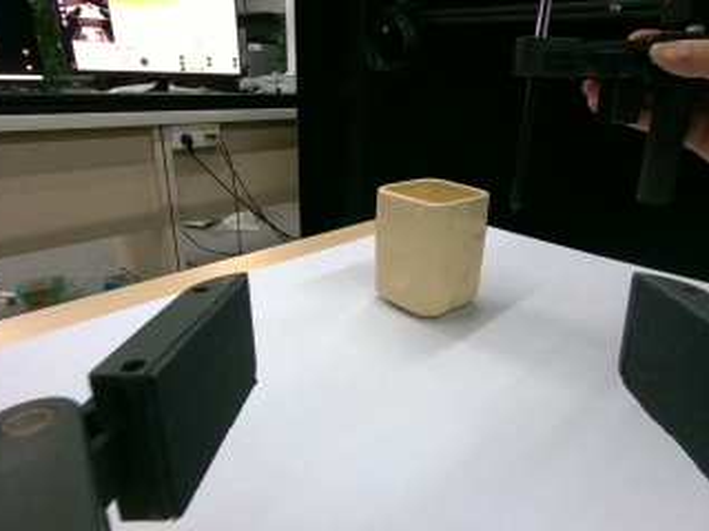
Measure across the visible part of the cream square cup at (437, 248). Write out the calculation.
True size ~ 9.7 cm
Edges: (375, 243), (481, 252)
Size in pixels = sqrt((481 - 375)**2 + (252 - 243)**2) = 106 px
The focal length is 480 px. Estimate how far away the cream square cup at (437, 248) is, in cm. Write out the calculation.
Depth = focal length * true size / size in pixels = 480 * 9.7 / 106 = 43.9 cm
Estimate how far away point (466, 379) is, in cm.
35.6
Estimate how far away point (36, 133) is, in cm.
130.2
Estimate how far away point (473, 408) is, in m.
0.325
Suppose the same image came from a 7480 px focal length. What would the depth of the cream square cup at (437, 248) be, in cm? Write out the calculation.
Depth = focal length * true size / size in pixels = 7480 * 9.7 / 106 = 684.5 cm
